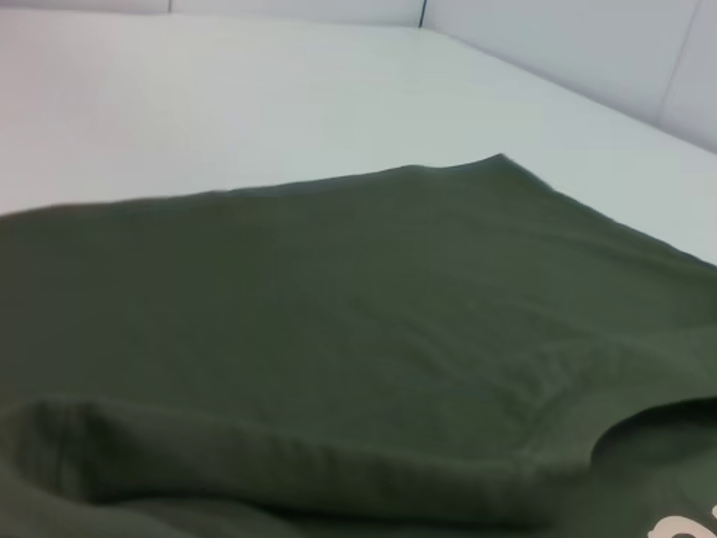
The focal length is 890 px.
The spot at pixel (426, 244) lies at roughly 21.0 inches from the camera.
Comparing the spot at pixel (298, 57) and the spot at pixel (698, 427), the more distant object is the spot at pixel (298, 57).
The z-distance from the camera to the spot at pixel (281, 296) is 17.6 inches.
